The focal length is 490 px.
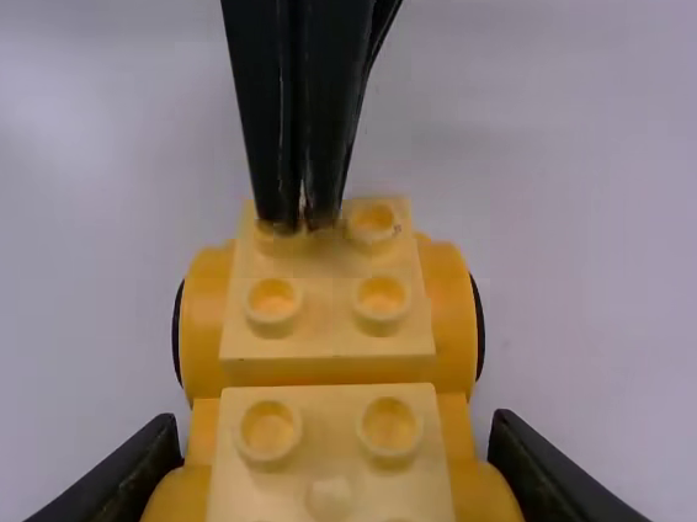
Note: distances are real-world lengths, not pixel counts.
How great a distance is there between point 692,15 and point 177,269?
25.8 cm

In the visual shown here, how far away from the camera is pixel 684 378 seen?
11.7 cm

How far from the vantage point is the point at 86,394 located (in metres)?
0.111

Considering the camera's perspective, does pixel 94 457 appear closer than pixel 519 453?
No

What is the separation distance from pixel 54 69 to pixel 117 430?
166 mm

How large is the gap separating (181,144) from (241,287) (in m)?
0.106

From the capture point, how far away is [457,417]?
84 mm

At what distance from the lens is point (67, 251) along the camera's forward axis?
13.8 cm

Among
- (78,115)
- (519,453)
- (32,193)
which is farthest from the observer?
(78,115)

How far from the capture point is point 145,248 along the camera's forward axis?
0.139 metres

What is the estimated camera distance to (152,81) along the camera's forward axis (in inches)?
7.57

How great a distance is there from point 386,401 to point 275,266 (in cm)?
3.0

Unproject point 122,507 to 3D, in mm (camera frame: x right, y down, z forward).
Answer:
(-32, 35, 67)

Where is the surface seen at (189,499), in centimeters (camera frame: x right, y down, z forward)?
(-2.4, 3.5, 7.0)

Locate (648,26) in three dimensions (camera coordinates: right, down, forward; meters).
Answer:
(0.137, -0.107, 0.223)

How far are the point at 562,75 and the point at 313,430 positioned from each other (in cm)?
18.6

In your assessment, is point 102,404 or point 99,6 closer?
point 102,404

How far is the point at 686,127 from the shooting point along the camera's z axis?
0.178 m

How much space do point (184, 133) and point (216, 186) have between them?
0.032m

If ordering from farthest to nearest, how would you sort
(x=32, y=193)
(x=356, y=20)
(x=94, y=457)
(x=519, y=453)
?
(x=32, y=193) → (x=94, y=457) → (x=519, y=453) → (x=356, y=20)

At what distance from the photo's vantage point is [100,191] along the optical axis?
0.153 m

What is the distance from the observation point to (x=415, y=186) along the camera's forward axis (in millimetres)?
156

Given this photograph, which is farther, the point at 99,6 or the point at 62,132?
the point at 99,6
